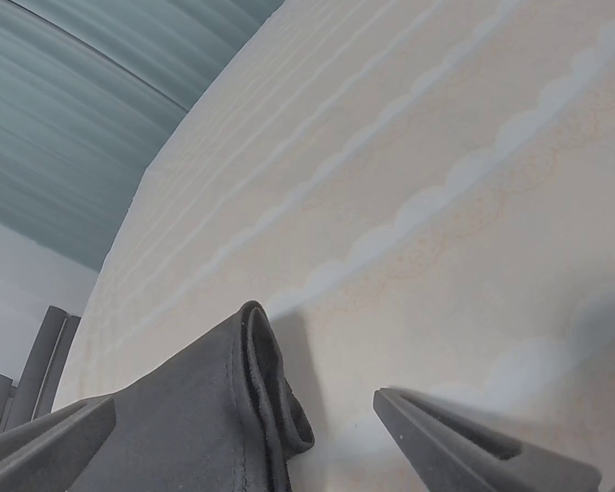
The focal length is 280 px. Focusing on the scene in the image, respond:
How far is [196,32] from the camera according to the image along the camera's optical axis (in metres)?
1.123

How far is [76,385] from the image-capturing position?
0.382 metres

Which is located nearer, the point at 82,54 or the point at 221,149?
the point at 221,149

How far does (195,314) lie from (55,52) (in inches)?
68.46

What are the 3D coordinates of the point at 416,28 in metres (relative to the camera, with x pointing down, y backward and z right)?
(-0.171, -0.197, 0.095)

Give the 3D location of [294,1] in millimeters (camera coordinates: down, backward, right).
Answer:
(-762, -739, 1)

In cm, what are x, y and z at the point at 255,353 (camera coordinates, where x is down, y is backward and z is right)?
(5.1, -12.7, -2.3)

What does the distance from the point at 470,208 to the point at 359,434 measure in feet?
0.311

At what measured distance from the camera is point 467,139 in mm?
125

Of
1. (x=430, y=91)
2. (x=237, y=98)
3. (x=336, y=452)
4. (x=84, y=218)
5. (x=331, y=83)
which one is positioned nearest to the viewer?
(x=336, y=452)

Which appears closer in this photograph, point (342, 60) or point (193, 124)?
point (342, 60)

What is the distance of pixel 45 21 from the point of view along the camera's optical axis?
799mm

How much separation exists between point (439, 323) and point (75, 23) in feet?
5.865

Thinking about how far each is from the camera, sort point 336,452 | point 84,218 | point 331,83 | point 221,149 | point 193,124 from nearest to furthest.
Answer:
point 336,452
point 331,83
point 221,149
point 193,124
point 84,218

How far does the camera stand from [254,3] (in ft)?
3.605

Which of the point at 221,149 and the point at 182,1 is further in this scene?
the point at 182,1

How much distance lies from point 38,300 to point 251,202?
2.316m

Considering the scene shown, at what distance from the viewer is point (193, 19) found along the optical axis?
3.532 feet

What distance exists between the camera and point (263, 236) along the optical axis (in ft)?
0.664

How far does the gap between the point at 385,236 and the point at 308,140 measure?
12.6cm

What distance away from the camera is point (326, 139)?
0.208m

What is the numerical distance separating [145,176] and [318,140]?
116.2 centimetres

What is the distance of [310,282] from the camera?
0.492 feet
